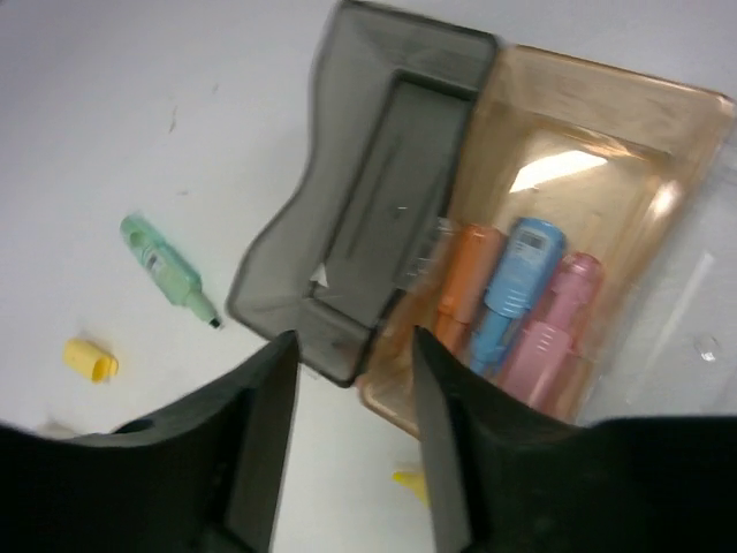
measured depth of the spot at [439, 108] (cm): 24.8
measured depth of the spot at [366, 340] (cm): 20.4
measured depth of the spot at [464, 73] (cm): 18.9
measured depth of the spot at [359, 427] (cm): 27.5
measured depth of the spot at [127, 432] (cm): 6.9
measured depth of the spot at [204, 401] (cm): 8.7
